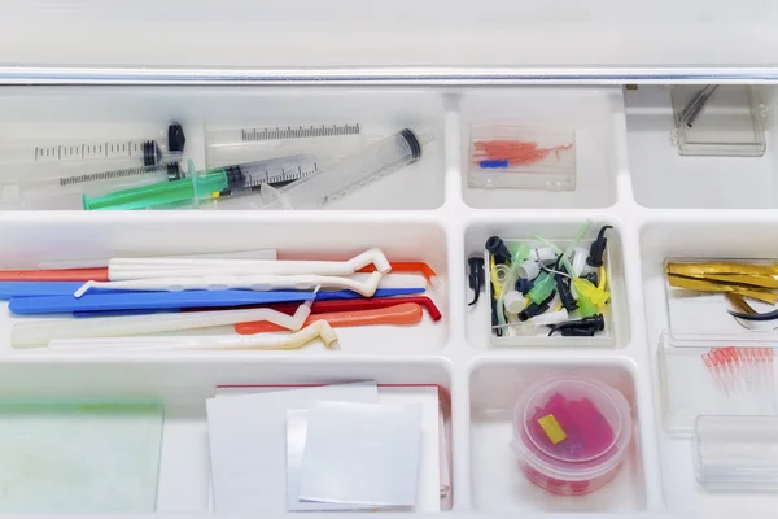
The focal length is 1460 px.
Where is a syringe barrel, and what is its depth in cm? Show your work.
Pixel: (354, 171)
Edges: (270, 208), (420, 140)
Size in pixels = sqrt((420 - 270)^2 + (208 - 140)^2) = 165 px
True size: about 7.1 cm
Distance = focal length * true size / size in pixels = 1460 * 7.1 / 165 = 62.8 cm
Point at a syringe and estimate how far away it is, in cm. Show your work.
Pixel: (208, 183)
Edges: (83, 206), (317, 162)
Size in pixels = sqrt((317 - 83)^2 + (206 - 162)^2) = 238 px
True size: about 10.2 cm
Distance = focal length * true size / size in pixels = 1460 * 10.2 / 238 = 62.6 cm
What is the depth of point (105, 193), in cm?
62.5
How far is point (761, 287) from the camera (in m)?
0.607
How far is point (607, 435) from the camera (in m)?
0.569
